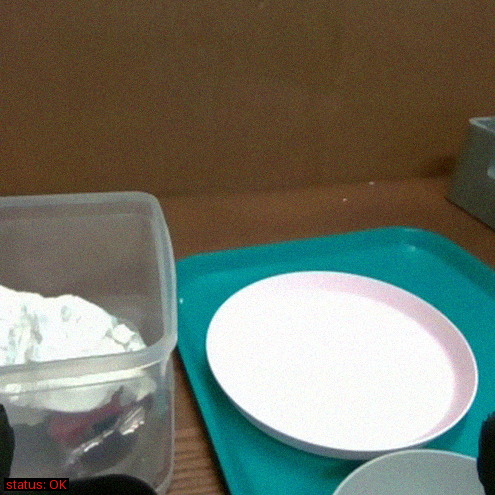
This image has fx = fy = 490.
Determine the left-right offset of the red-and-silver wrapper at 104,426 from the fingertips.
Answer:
left: 6.6 cm
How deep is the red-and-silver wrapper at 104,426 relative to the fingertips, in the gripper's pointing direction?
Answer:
9.8 cm
